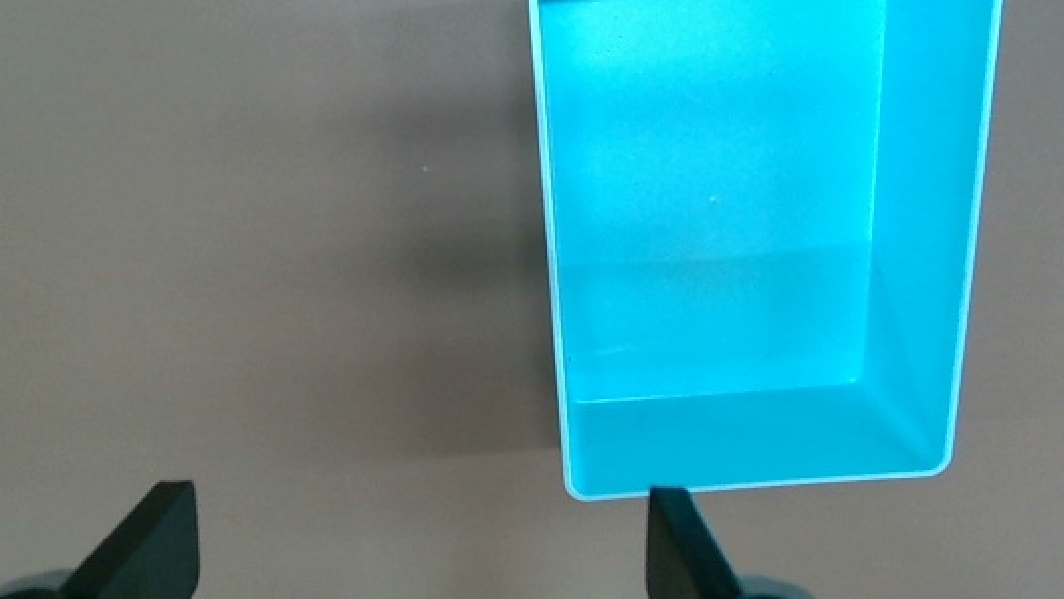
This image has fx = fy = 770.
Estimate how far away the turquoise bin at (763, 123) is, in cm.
45.9
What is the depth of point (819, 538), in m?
0.609
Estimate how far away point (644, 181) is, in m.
0.523
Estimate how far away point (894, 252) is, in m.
0.503
